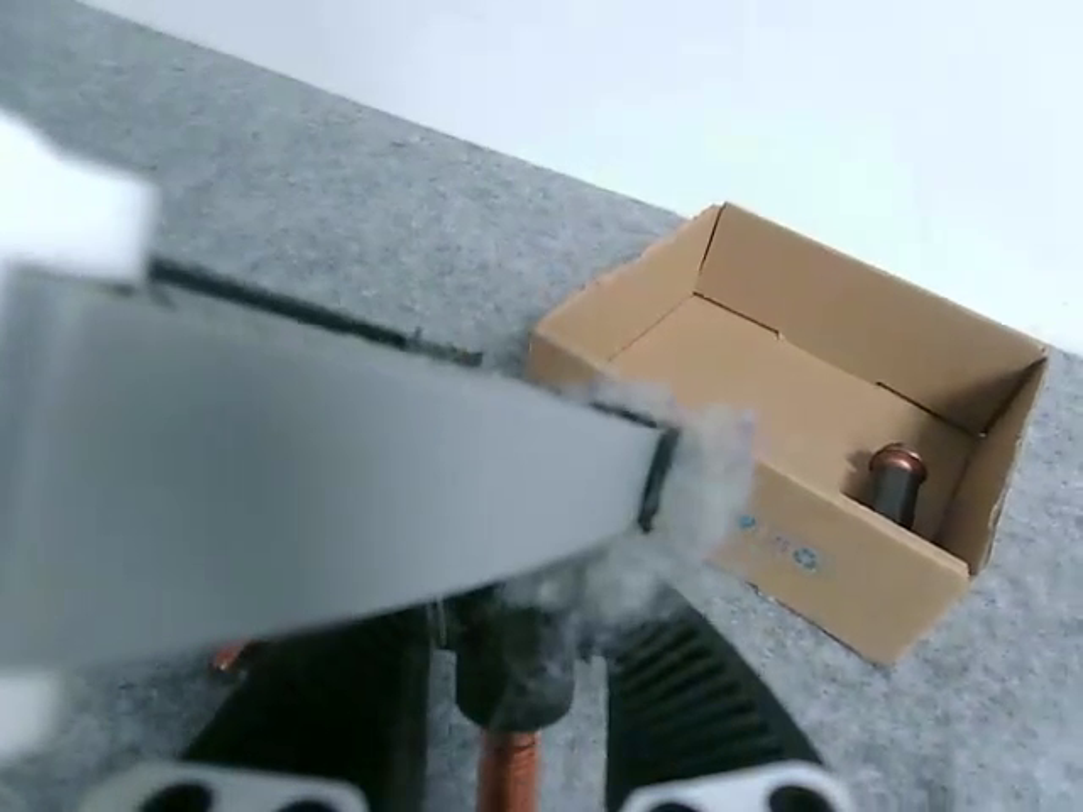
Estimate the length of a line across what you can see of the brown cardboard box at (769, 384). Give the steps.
True size ≈ 16.3 cm
Endpoints: (601, 279), (996, 527)
Apparent size = sqrt((996 - 601)^2 + (527 - 279)^2) = 466 px
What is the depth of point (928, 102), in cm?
37.8
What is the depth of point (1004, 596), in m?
0.269
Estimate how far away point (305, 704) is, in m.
0.084
